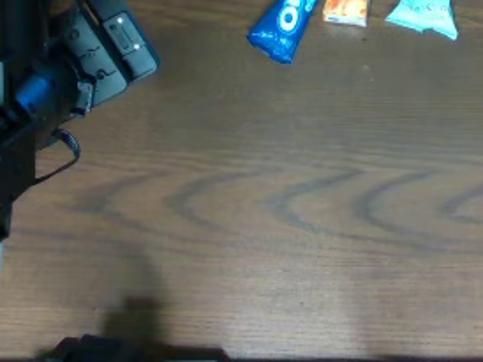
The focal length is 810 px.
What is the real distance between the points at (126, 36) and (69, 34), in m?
0.038
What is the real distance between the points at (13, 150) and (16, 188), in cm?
2.1
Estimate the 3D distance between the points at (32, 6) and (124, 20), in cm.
11.8
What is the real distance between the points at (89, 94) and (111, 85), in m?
0.017
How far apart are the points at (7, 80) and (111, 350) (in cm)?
36.5
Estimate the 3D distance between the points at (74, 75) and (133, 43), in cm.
4.8
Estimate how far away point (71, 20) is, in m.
0.528
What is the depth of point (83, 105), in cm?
54.4
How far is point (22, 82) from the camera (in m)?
0.454
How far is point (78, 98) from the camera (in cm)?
53.7
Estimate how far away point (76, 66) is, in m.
0.531
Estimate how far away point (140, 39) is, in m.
0.553
